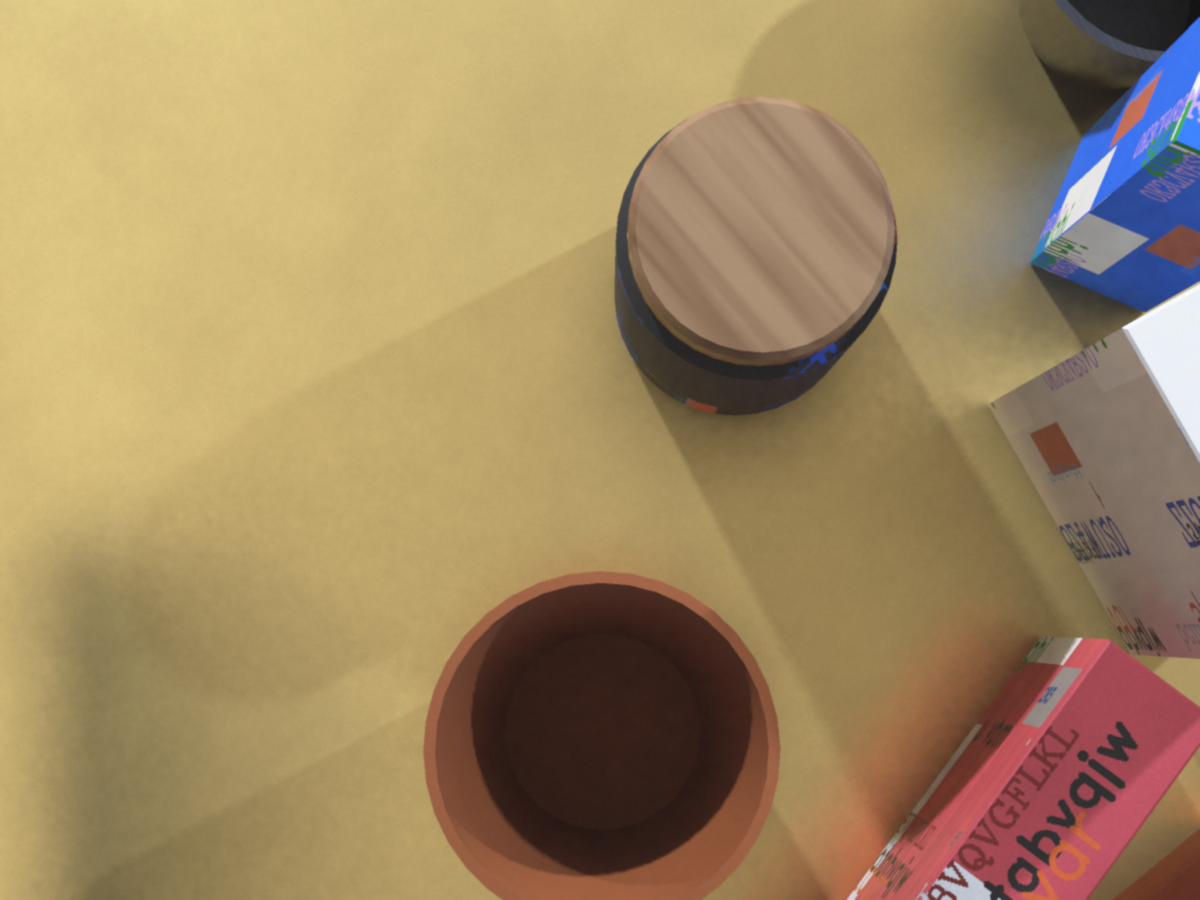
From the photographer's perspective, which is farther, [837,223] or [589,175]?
[589,175]

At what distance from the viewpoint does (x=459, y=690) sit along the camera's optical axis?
2.058 feet

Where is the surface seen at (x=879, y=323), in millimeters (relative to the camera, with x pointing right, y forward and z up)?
(85, 723, 38)

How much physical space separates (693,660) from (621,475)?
7.1 cm

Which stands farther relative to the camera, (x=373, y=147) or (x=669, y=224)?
(x=373, y=147)

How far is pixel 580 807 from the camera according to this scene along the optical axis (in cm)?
70.9

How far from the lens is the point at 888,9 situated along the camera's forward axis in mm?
730

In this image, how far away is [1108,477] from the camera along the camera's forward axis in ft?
2.04

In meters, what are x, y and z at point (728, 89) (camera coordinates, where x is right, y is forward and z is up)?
(0.039, 0.728, 0.110)

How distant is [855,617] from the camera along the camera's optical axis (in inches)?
28.21

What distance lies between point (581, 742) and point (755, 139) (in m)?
0.21

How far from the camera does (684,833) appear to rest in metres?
0.67

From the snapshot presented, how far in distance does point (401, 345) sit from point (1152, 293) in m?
0.22

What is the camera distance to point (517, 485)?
72.0 centimetres

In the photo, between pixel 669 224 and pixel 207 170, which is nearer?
pixel 669 224

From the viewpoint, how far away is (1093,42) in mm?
649

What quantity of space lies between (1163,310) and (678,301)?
12.2 centimetres

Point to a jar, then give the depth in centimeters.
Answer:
(751, 254), 59.2 centimeters
